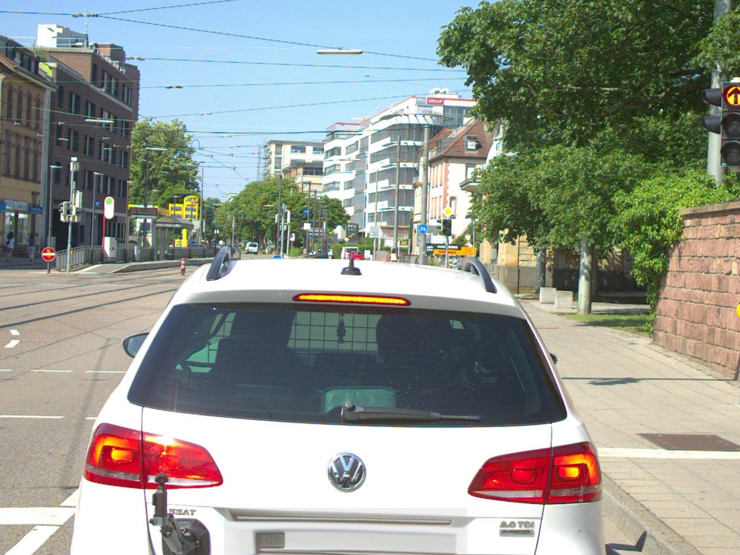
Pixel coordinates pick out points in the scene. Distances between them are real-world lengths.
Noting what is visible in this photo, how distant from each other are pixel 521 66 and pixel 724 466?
1908cm

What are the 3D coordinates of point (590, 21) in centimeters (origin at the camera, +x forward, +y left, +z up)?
(2541, -355, 407)

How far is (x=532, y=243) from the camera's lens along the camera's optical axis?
59759mm

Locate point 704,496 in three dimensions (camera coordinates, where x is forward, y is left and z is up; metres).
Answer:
(9.36, -1.97, -1.29)

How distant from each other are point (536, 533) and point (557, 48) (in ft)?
72.2

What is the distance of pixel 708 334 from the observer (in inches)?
828

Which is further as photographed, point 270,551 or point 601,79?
point 601,79

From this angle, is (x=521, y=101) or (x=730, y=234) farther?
(x=521, y=101)

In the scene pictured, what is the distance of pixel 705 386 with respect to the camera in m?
18.1

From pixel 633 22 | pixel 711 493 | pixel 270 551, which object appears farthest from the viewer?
pixel 633 22

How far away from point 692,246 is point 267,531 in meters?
18.5

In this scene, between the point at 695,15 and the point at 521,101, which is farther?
the point at 521,101

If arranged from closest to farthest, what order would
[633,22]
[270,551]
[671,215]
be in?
[270,551], [671,215], [633,22]

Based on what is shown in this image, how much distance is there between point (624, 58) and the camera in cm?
2704

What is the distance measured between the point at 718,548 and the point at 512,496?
3380 millimetres

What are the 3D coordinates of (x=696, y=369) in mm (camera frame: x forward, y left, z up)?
(19847, -4093, -1146)

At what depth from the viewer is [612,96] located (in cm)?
3012

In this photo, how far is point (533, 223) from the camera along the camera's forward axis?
2127 inches

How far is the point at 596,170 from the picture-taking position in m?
40.0

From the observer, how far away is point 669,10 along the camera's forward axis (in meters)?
24.8

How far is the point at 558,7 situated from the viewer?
1036 inches

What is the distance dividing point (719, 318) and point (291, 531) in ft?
54.5

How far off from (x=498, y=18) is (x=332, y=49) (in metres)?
32.4
